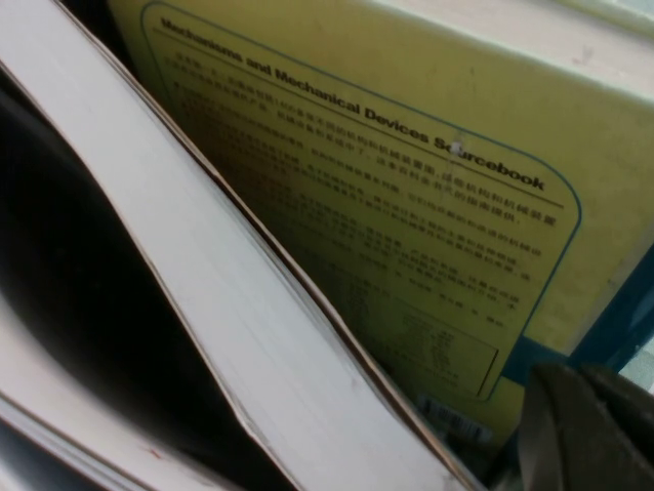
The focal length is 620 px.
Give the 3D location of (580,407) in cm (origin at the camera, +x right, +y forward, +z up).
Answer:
(3.8, 9.4, -2.4)

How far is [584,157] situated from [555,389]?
5.1 centimetres

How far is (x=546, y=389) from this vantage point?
0.102m

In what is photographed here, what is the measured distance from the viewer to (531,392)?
111mm

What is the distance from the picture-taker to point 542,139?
12.9cm

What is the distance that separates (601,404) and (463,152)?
6.7cm

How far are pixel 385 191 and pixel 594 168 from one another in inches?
2.16

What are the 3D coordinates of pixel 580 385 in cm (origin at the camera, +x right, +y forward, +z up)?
(4.1, 10.1, -2.3)

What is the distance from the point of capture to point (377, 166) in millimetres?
161

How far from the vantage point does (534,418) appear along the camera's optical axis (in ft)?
0.351

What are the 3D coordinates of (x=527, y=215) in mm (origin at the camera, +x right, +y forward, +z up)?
(47, 146, 7)

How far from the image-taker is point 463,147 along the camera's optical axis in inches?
5.54

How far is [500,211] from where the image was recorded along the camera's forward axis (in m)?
0.150

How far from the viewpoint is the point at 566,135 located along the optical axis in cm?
12.5

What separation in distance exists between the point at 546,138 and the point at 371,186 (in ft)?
0.171

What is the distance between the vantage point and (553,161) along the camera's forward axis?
13.1cm
